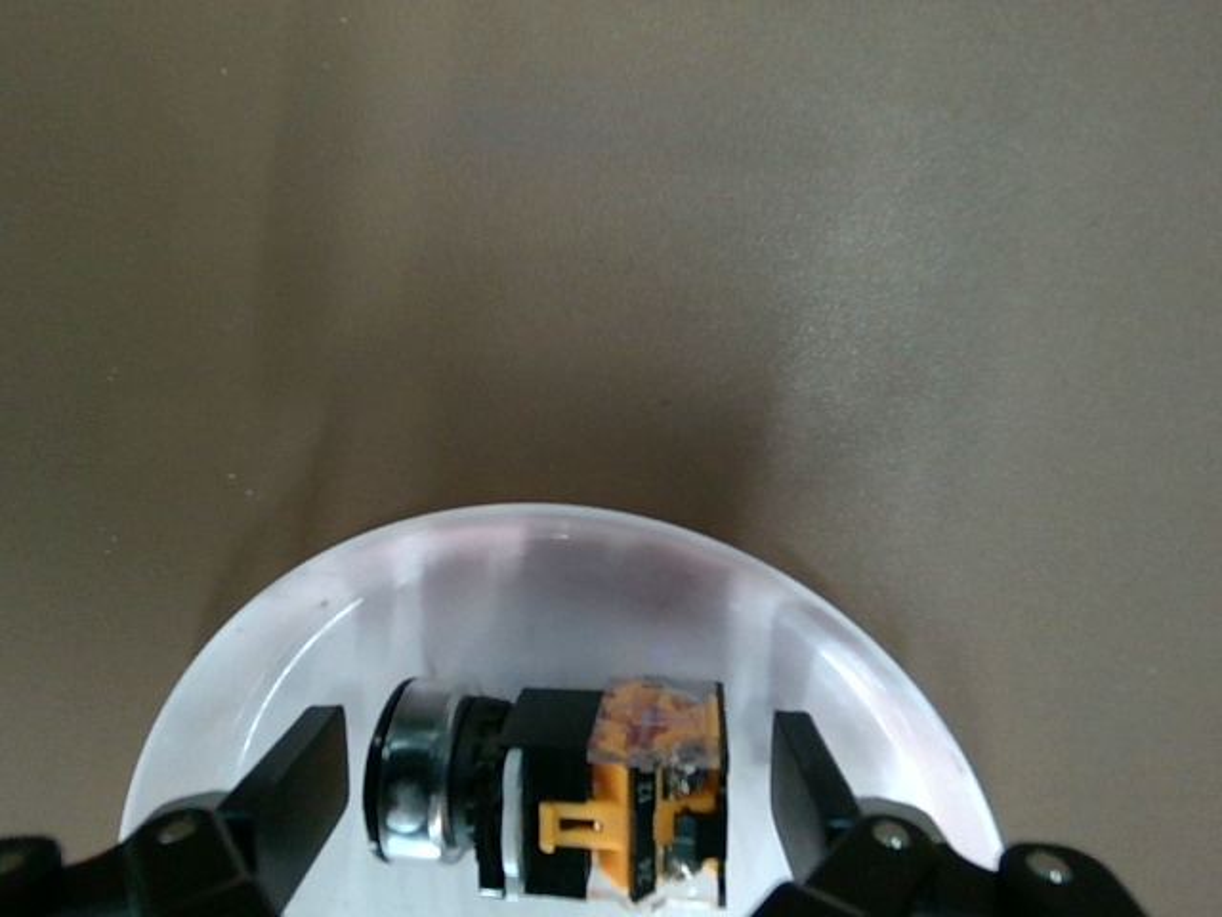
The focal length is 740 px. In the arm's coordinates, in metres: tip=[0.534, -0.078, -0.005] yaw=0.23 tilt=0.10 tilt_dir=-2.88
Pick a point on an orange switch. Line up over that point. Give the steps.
Orange switch: pixel (631, 791)
Spot straight below the gripper: (566, 730)
Offset right in the picture ≈ 0.017 m
Offset up in the picture ≈ 0.006 m, ignoring height (the point only appears below the landing spot because of the viewpoint)
Picture right, in the arm's axes = (cos(yaw), sin(yaw)) = (cos(0.23), sin(0.23)) = (0.974, 0.228)
Picture up, in the arm's axes = (-sin(yaw), cos(yaw)) = (-0.228, 0.974)
Move = offset right × picture right + offset up × picture up = 0.017 × (0.974, 0.228) + 0.006 × (-0.228, 0.974) = (0.015, 0.010) m
Target = tip + move = (0.534, -0.078) + (0.015, 0.010) = (0.549, -0.068) m
Distance to move = √(0.015² + 0.010²) = 0.018 m
Lined up before moving (within 0.02 m)? 0.018 < 0.02, so yes
